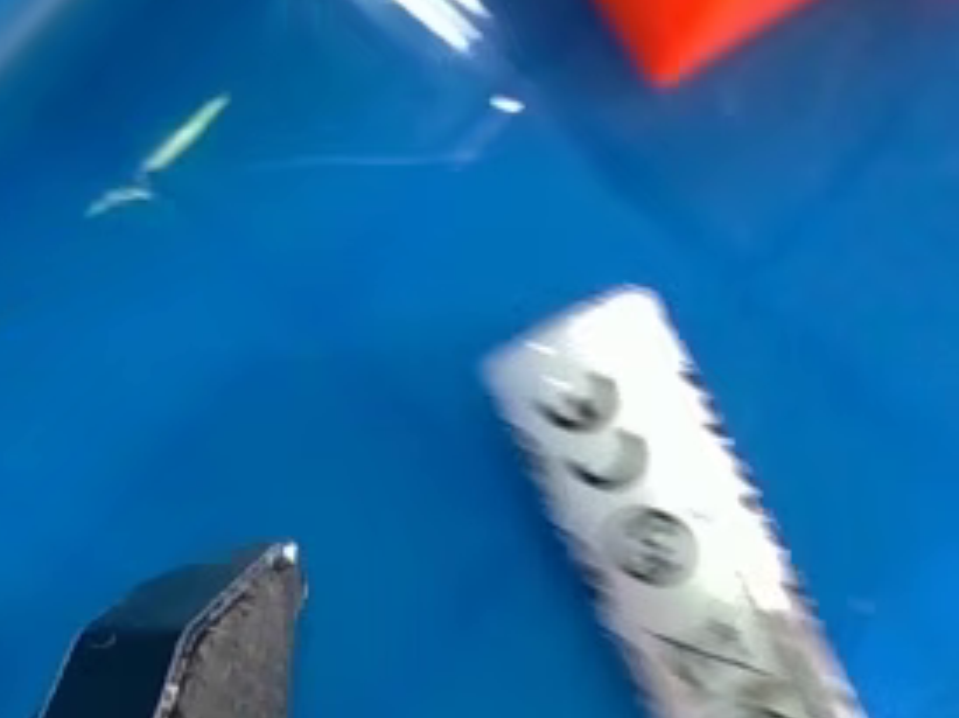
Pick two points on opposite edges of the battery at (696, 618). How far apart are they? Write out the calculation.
Real span ≈ 1.6 cm
Edge pixels: (624, 655), (790, 572)
Span in the image = √((790 - 624)² + (655 - 572)²) = 186 px
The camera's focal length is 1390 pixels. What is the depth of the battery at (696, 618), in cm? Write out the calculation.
Distance from the camera = focal length × real span / span in the image = 1390 × 1.6 / 186 = 12.0 cm
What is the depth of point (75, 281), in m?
0.113
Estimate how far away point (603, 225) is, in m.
0.121
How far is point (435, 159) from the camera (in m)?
0.118
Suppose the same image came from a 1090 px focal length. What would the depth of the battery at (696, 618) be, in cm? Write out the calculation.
Distance from the camera = focal length × real span / span in the image = 1090 × 1.6 / 186 = 9.4 cm
